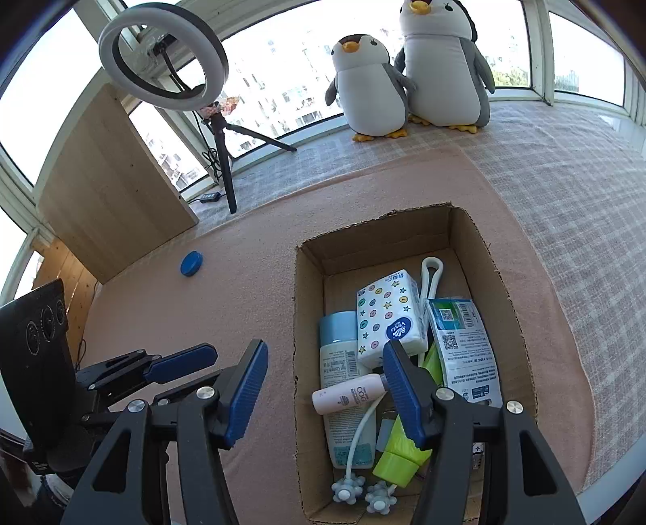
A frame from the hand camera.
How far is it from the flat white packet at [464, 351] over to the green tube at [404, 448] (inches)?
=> 3.5 inches.
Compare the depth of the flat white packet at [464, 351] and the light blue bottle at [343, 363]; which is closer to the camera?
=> The flat white packet.
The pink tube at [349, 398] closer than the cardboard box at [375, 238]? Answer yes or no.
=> Yes.
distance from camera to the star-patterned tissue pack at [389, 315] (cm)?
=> 19.0 centimeters.
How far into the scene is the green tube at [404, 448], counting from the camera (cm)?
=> 13.3 centimeters.
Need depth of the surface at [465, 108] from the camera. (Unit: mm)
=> 308 millimeters.
